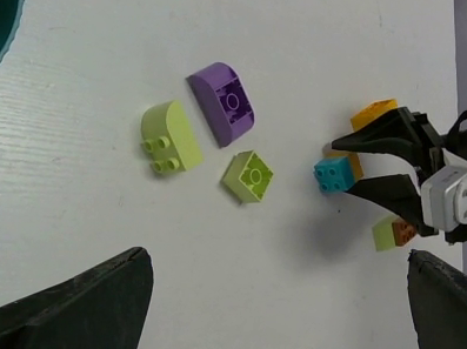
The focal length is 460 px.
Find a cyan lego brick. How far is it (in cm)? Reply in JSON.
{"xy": [333, 173], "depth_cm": 47.8}
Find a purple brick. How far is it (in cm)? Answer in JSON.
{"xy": [215, 85], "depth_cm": 36.0}
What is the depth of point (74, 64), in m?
0.296
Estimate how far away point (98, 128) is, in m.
0.306
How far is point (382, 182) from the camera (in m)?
0.496
